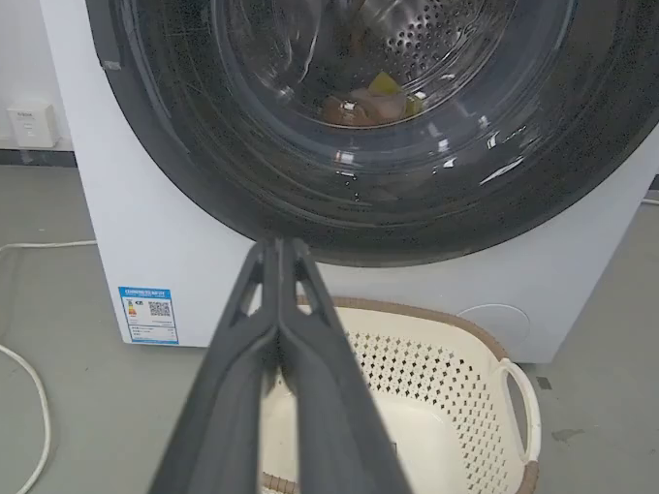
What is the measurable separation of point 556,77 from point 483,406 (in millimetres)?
368

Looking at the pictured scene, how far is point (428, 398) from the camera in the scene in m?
0.652

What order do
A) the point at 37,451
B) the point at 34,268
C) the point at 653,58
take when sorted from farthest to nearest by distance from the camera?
the point at 34,268
the point at 37,451
the point at 653,58

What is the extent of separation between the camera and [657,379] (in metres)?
0.744

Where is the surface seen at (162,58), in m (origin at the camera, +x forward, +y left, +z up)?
(0.398, 0.147, 0.166)

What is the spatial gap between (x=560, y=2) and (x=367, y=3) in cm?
16.4

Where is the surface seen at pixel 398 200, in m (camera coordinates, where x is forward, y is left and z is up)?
(0.486, -0.069, 0.046)

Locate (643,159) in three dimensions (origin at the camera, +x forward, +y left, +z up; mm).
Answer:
(500, -317, 89)

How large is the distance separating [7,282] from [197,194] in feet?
1.793

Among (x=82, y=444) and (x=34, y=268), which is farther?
(x=34, y=268)

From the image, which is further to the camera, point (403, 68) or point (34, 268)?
point (34, 268)

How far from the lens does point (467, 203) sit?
48.2 cm

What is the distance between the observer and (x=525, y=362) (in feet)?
2.452

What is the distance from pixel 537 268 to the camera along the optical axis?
591mm

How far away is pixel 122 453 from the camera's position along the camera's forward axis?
577 mm

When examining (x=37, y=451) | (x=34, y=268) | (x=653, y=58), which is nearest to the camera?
(x=653, y=58)

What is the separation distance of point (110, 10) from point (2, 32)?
0.796m

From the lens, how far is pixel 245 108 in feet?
1.524

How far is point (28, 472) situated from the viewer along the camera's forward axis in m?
0.546

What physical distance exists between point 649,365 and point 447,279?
1.329 ft

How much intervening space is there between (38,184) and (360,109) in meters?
0.885

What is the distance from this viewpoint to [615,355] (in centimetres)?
77.2
